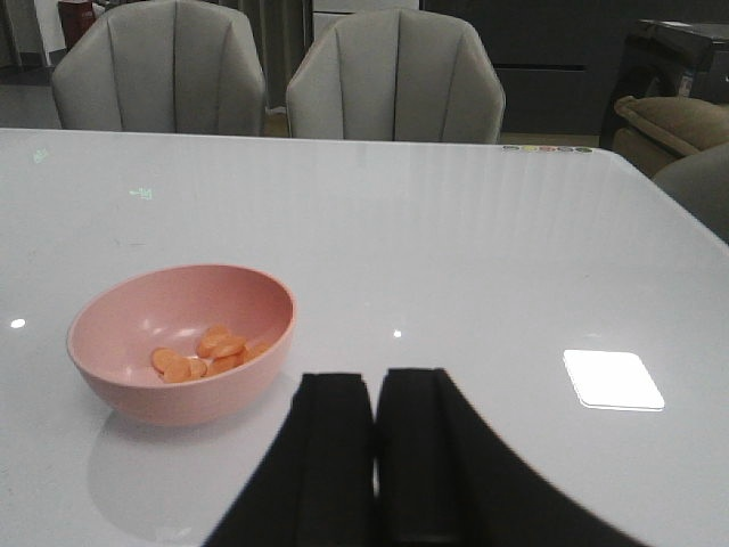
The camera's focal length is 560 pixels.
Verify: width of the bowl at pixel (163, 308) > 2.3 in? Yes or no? Yes
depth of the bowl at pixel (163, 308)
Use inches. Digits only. 15.9
